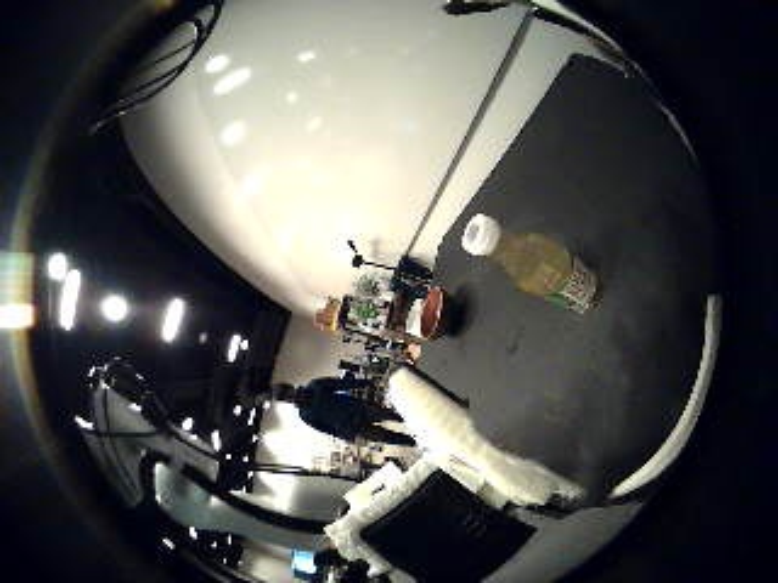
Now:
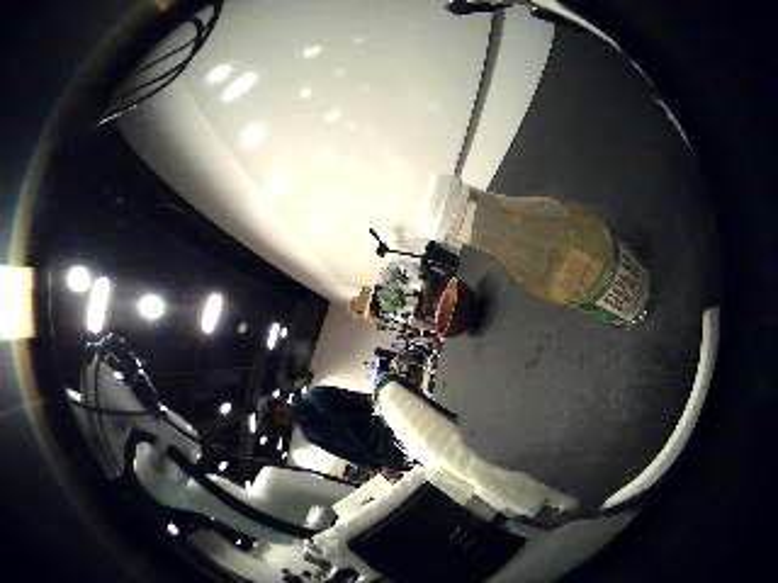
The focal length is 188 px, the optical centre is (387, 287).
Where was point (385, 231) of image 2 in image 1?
[361, 244]
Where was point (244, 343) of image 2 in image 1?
[204, 355]
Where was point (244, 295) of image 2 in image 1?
[205, 302]
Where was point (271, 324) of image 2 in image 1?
[231, 335]
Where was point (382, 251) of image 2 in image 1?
[358, 262]
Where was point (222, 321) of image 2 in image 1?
[183, 329]
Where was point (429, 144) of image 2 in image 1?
[416, 168]
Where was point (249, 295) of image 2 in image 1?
[210, 302]
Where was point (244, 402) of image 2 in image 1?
[205, 419]
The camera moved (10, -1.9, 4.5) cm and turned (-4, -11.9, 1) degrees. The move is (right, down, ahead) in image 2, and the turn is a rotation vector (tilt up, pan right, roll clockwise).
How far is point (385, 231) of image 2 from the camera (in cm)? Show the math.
Same point in image 1: (361, 244)
Lens distortion: small
Corrected for the turn = (361, 244) rotated by (4, 11.9, -1) degrees = (399, 230)
Parallax in x = 399 − 385 = 14 px
Pixels from centre = 399 − 387 = 12 px
Depth = (focal length × move right − pixels from centre × move ahead) / parallax = (188 × 10 − 12 × 4.5) / 14 = (1880 − 54) / 14 = 1826 / 14 = 130.4 cm
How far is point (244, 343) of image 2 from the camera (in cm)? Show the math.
Same point in image 1: (204, 355)
Lens distortion: too large to triangulate
Depth ≈ 327.6 cm
